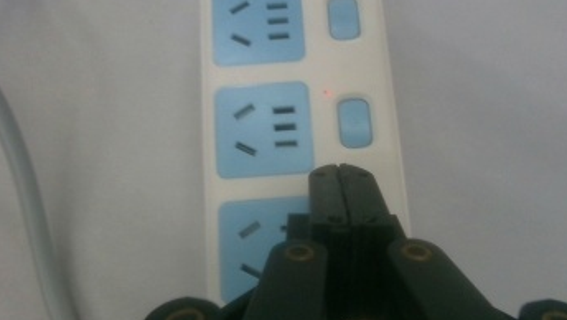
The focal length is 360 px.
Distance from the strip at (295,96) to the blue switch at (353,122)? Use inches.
Approx. 0.9 in.
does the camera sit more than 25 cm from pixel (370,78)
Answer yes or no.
No.
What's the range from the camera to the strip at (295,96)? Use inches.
Approx. 5.1 in.
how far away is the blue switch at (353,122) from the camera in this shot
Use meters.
Approx. 0.127 m.
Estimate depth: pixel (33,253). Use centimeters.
Approx. 14.5 cm.
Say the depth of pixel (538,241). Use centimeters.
Approx. 14.1 cm.
